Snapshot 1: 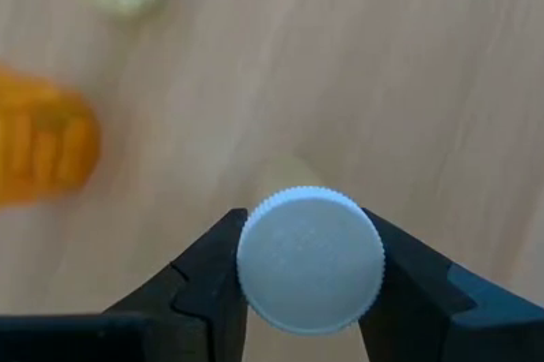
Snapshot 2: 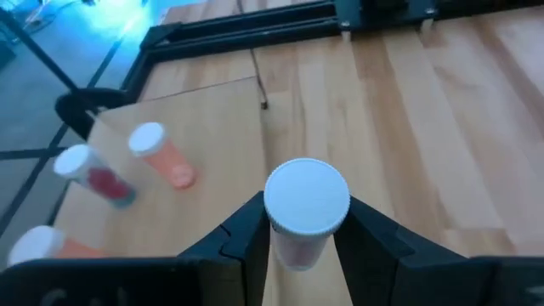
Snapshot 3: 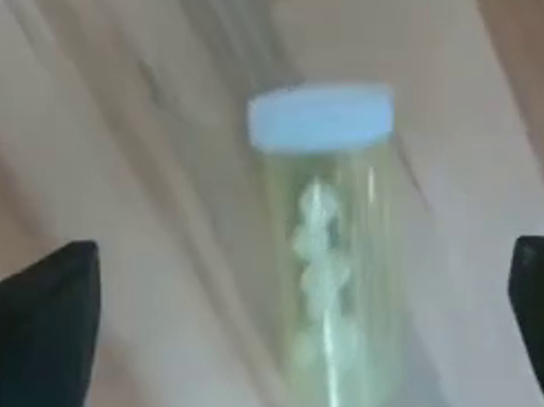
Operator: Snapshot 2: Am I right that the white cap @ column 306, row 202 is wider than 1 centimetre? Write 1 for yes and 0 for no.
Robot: 1
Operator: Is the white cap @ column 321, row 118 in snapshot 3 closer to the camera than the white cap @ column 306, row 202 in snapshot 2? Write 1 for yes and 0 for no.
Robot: 0
